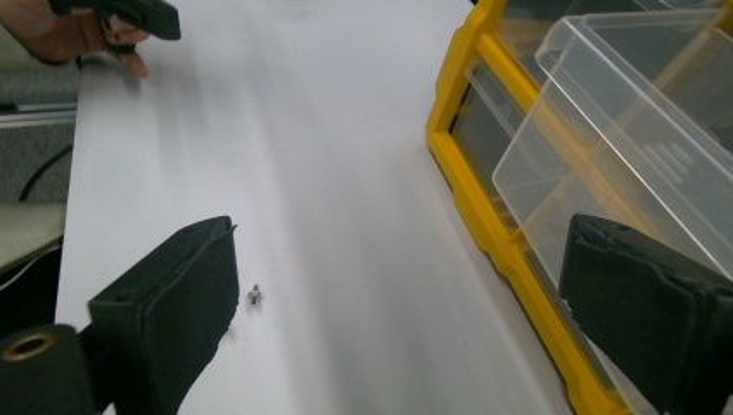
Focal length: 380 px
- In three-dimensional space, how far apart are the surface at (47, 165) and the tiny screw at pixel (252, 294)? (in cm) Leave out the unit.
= 115.0
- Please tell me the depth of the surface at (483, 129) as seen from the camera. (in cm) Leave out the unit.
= 30.3
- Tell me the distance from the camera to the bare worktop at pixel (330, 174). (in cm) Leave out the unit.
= 32.8
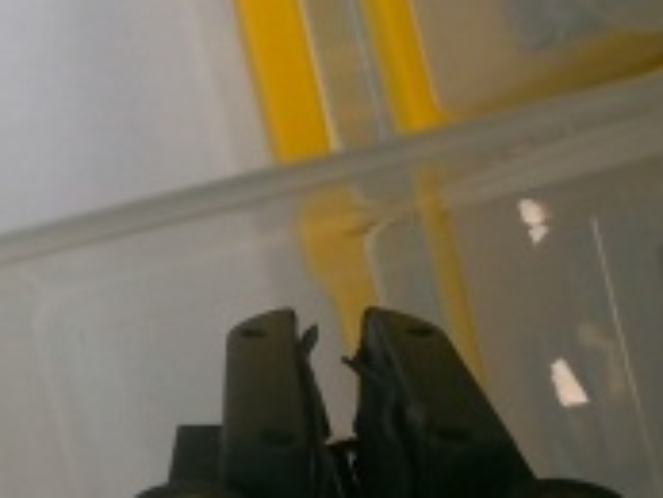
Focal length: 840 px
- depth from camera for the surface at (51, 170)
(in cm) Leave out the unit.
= 24.0
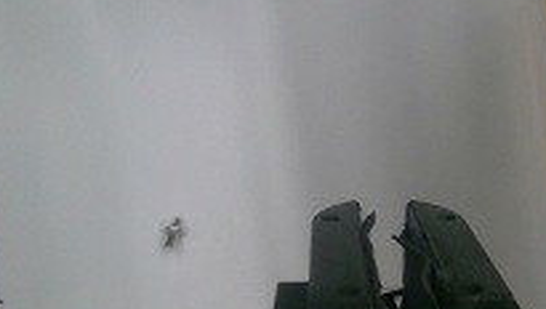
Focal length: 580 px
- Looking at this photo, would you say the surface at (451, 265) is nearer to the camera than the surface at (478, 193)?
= Yes.
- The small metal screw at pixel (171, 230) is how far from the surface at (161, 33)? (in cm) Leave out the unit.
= 9.9
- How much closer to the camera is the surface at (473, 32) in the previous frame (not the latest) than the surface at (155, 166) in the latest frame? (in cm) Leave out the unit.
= 15.9
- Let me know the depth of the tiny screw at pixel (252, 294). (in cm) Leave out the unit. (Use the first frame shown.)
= 25.3
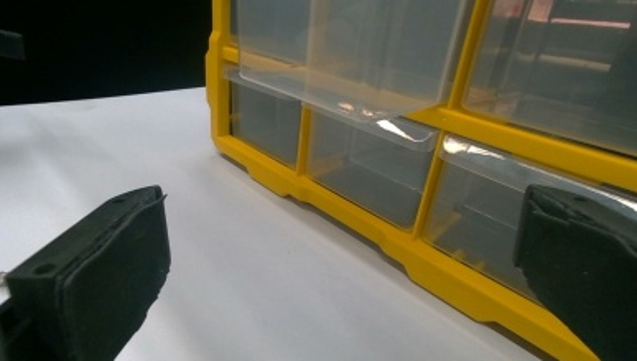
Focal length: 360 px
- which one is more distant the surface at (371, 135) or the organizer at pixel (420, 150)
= surface at (371, 135)
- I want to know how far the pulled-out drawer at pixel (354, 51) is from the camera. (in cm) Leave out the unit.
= 22.9
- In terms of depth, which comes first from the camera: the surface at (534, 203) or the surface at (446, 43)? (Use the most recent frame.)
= surface at (534, 203)
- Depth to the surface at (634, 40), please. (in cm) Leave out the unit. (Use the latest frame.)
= 16.1
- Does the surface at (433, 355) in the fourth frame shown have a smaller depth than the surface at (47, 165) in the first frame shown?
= Yes.
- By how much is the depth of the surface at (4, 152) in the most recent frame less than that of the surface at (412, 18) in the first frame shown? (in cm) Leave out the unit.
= 15.4
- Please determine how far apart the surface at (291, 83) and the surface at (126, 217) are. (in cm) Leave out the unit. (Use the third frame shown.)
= 10.4
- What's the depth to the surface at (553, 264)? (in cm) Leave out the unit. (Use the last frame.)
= 7.7
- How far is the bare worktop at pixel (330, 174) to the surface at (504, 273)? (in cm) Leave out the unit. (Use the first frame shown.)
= 16.2
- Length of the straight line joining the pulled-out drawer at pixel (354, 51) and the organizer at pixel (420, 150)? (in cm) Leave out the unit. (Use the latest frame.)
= 7.6
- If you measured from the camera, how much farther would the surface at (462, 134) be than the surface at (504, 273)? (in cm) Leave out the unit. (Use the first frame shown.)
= 4.5
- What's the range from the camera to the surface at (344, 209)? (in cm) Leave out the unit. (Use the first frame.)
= 30.7
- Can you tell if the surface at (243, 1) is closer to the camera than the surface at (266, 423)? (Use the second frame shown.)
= No.
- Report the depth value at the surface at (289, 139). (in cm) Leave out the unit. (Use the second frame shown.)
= 22.9
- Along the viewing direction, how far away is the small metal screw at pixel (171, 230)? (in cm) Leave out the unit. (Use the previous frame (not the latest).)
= 28.4
